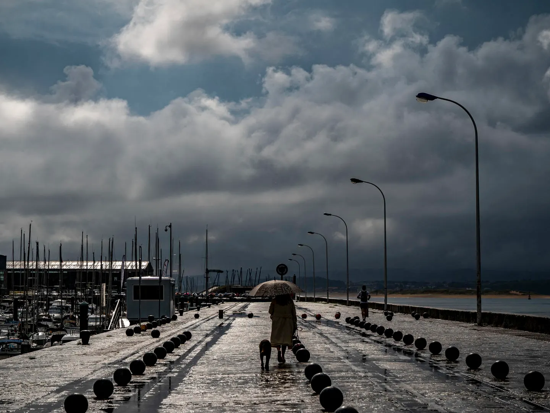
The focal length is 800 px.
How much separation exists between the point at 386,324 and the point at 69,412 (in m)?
30.2

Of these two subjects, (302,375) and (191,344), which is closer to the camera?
(302,375)

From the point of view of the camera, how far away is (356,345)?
86.1 ft

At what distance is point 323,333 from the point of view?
3368 centimetres

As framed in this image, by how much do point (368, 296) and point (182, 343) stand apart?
18.9m

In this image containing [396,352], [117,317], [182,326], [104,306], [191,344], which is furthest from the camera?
[104,306]

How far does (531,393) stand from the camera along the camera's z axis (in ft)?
44.7

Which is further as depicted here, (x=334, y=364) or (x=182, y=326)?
(x=182, y=326)

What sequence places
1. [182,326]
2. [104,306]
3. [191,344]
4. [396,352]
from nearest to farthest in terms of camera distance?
[396,352], [191,344], [182,326], [104,306]

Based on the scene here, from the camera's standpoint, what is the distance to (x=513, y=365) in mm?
18585

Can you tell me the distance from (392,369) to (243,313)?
148 ft

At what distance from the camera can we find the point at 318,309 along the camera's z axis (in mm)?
72297

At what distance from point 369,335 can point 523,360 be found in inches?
477

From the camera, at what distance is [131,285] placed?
51.5 metres

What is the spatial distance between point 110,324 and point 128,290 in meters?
6.53

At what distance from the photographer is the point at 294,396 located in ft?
44.0

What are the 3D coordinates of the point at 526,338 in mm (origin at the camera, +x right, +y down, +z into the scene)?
(8774, 4615, 28053)

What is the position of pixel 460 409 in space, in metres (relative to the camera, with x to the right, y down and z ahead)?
(2.74, 3.01, 11.86)

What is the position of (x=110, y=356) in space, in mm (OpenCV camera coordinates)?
(-4843, 4407, 23300)

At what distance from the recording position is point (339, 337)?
101 feet

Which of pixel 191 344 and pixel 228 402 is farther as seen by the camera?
pixel 191 344

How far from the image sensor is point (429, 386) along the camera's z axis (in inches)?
580

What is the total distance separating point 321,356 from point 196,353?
3964mm
